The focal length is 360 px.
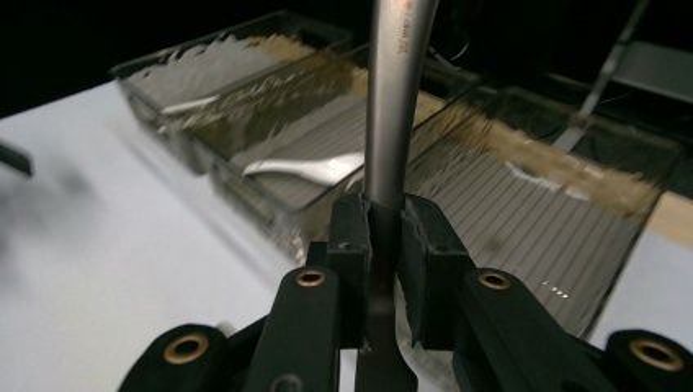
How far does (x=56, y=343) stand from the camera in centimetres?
26.2

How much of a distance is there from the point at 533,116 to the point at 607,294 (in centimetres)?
19.3

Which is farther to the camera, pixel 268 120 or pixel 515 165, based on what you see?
pixel 268 120

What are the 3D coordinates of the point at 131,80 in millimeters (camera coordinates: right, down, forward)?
(-253, -136, 417)

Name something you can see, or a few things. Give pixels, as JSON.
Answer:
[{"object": "slim silver metal utensil handle", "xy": [396, 98]}]

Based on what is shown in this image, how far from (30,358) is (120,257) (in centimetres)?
9.1

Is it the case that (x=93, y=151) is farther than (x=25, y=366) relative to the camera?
Yes

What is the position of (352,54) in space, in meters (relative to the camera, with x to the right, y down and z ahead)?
(0.008, -0.183, 0.459)

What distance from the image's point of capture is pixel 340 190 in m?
0.266

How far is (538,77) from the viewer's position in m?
1.531

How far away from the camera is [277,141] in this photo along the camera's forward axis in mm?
418

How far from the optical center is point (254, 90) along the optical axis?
1.250 feet

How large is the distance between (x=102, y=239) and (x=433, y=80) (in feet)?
1.261

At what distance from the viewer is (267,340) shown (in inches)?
2.11

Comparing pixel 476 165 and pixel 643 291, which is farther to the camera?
pixel 476 165

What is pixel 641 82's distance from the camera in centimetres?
130.5

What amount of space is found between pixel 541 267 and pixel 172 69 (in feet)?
1.554

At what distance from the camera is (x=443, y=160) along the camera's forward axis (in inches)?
13.25
